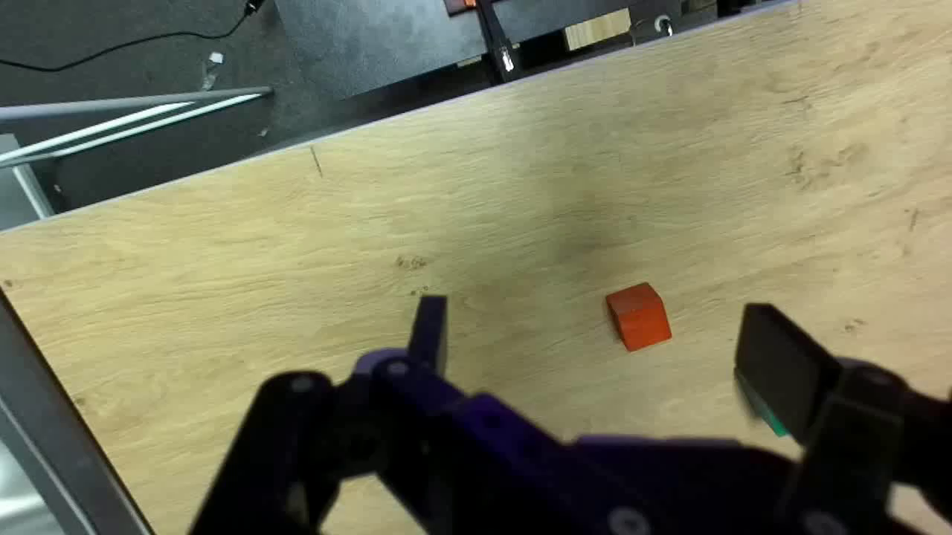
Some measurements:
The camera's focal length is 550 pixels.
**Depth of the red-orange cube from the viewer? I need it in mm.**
It's 454mm away.

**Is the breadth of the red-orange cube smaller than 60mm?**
Yes.

